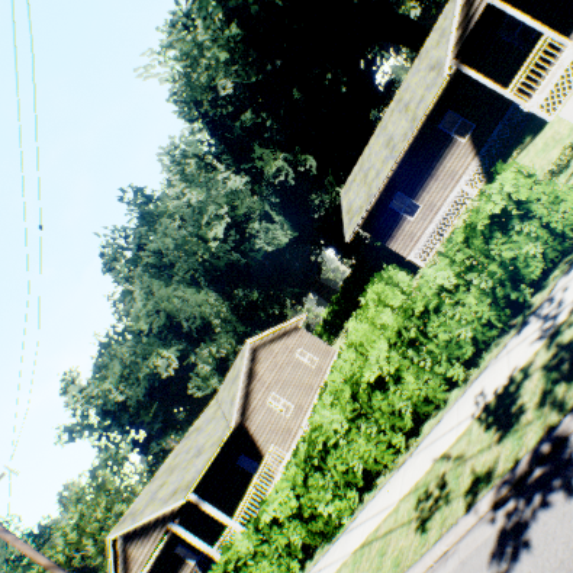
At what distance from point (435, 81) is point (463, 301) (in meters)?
15.5

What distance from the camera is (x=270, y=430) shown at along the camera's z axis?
92.0 feet

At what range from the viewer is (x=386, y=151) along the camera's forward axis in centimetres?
2432

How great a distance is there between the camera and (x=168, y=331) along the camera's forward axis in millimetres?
78340

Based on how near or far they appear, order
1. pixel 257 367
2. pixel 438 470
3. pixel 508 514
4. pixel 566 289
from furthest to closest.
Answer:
pixel 257 367 → pixel 438 470 → pixel 566 289 → pixel 508 514

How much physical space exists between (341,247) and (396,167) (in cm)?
2122

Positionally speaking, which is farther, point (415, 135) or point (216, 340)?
point (216, 340)

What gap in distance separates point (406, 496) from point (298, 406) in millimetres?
20107

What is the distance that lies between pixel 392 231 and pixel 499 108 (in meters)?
8.53

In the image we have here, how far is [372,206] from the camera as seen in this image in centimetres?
2520

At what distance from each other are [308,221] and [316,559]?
35.4 meters

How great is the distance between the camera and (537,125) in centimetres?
1788

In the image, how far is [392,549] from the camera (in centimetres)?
967

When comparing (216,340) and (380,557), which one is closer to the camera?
(380,557)

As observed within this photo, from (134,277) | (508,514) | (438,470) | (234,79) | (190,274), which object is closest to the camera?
(508,514)

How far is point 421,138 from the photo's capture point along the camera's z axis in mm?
22622

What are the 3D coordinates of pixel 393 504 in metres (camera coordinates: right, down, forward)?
(2.45, 4.73, 10.86)

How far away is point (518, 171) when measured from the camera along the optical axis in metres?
8.97

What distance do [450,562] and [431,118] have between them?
781 inches

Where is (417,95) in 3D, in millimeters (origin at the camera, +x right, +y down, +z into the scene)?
(6927, -10186, 22854)

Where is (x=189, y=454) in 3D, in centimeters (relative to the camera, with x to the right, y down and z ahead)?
(-506, 887, 2770)

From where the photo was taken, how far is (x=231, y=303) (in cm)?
6755

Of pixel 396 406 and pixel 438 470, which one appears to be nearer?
pixel 438 470
